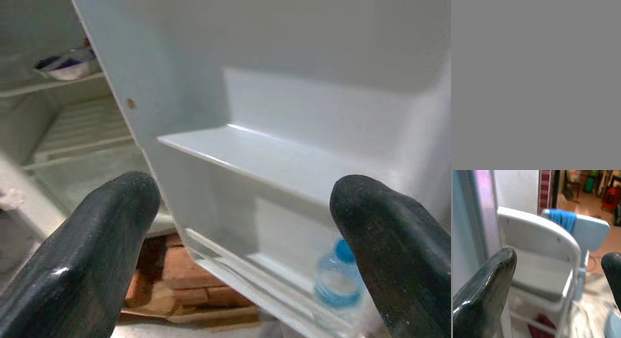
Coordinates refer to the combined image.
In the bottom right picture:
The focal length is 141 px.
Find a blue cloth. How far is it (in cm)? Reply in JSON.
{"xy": [561, 219], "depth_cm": 69.4}
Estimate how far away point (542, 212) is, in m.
0.721
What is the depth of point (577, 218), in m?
0.688
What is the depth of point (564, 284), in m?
0.592
